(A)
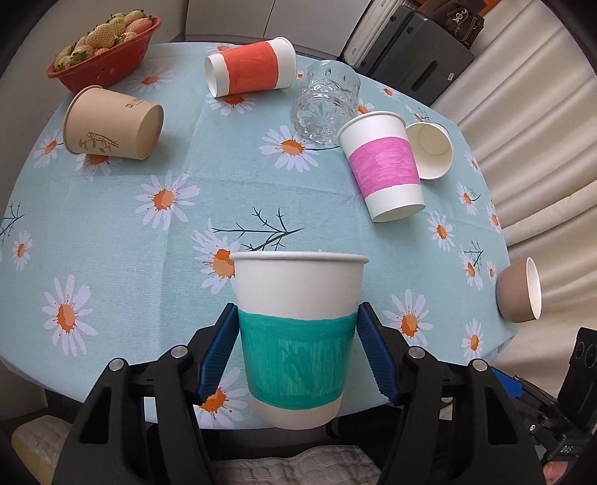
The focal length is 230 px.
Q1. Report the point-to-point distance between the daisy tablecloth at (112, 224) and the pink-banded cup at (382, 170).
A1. 23 centimeters

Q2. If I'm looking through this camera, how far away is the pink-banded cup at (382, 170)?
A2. 18 centimeters

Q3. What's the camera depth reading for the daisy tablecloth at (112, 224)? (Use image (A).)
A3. 14 centimeters

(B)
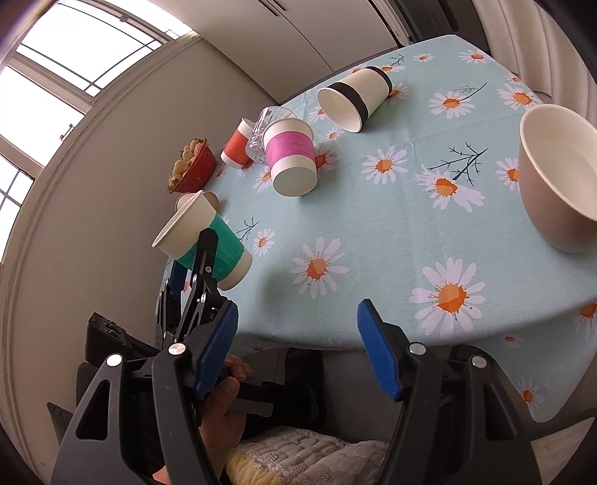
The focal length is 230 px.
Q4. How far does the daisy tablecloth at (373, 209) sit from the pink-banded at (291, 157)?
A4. 11 centimeters

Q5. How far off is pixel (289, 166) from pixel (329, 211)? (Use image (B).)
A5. 7 centimeters

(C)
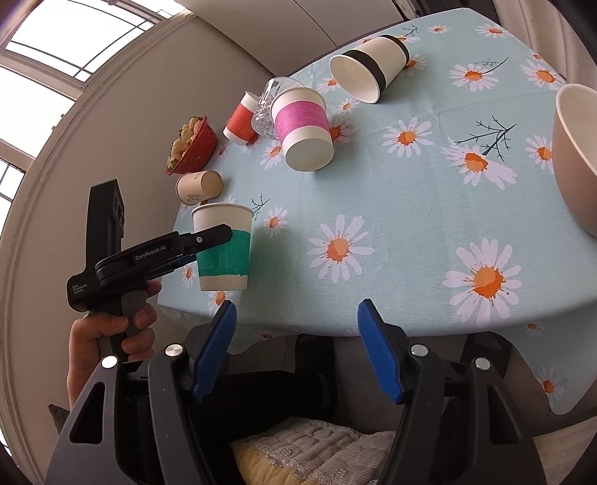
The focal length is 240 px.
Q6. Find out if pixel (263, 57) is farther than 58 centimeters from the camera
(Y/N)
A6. Y

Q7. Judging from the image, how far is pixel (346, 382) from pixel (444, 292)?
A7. 53 centimeters

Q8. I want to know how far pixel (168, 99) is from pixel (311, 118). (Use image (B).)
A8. 96 centimeters

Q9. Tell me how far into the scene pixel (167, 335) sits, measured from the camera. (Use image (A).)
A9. 13 centimeters

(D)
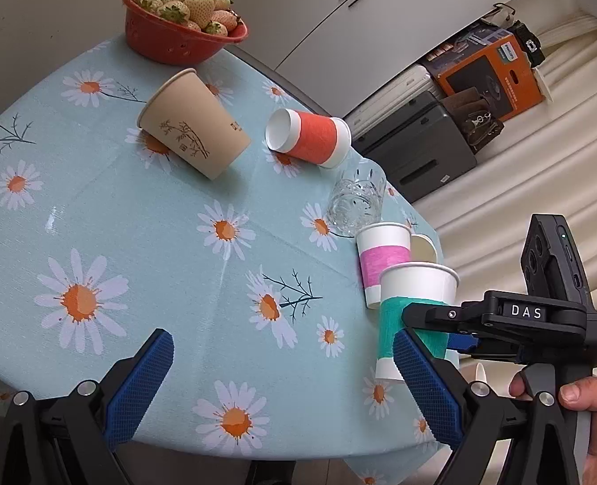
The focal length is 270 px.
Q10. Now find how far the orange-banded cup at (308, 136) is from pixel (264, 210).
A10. 11 centimeters

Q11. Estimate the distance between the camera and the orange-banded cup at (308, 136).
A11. 31 centimeters

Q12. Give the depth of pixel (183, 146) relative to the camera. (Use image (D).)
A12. 20 centimeters

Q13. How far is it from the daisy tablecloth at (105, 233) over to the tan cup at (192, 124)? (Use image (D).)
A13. 11 centimeters

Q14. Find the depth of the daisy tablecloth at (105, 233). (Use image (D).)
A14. 16 centimeters

